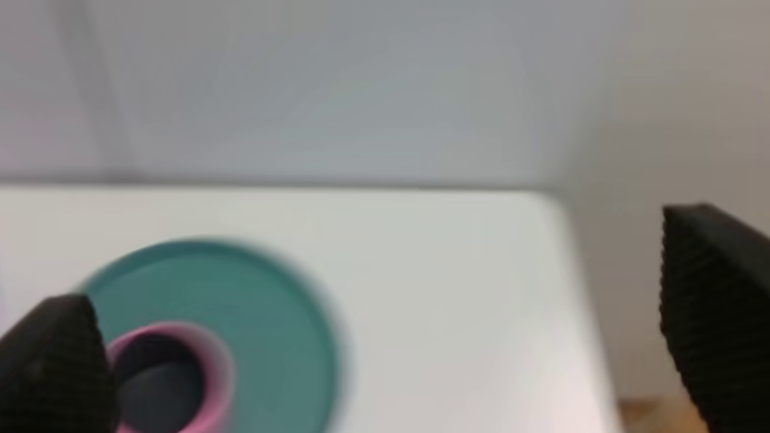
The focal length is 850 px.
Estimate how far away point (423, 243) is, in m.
0.719
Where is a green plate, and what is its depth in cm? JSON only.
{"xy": [229, 289], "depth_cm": 66.9}
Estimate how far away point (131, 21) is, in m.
0.596
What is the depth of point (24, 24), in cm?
59.8
